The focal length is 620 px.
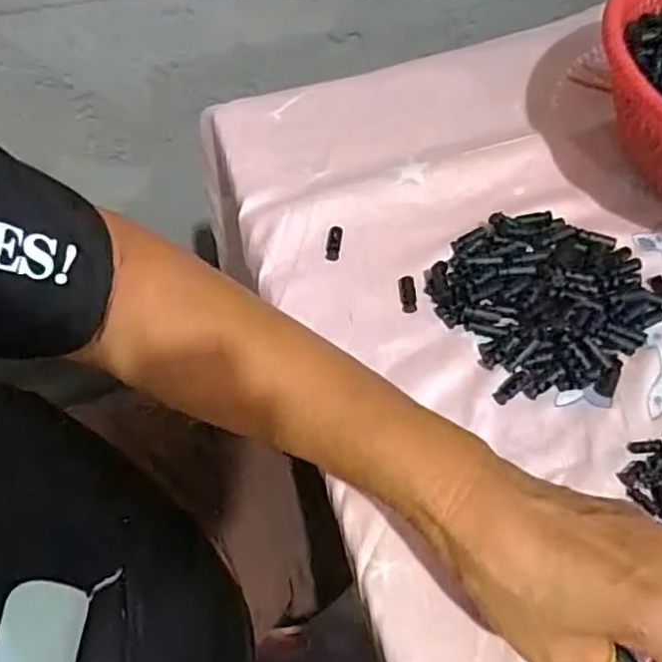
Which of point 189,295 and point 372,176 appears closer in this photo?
point 189,295

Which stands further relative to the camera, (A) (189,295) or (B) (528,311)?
(B) (528,311)

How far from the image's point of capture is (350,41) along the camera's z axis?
0.80 metres

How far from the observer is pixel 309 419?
0.28 m

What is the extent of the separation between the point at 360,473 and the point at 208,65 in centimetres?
66.1

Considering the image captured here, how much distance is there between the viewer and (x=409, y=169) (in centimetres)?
46.6

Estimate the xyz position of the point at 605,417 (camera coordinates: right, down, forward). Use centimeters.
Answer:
(16.1, 5.1, 36.5)

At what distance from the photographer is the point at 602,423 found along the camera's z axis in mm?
364

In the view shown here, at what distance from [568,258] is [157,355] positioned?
0.881 ft

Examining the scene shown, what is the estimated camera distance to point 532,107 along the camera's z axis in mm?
512

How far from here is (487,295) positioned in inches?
15.80

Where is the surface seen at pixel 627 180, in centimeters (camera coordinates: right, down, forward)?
(21.9, -11.0, 46.8)

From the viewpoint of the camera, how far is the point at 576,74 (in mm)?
532

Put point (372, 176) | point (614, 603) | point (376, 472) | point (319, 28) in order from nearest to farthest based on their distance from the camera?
point (614, 603) < point (376, 472) < point (372, 176) < point (319, 28)

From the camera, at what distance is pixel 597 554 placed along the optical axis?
243 mm

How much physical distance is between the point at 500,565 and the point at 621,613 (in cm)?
4.5

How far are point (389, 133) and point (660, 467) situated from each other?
307mm

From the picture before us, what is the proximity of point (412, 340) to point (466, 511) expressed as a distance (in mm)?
159

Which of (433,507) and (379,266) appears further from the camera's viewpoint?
(379,266)

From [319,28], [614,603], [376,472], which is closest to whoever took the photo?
[614,603]

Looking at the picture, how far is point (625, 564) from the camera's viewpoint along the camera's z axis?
0.24 metres

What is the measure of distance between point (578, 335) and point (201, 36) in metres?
0.59

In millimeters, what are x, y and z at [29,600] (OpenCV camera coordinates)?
(-104, 93, 211)
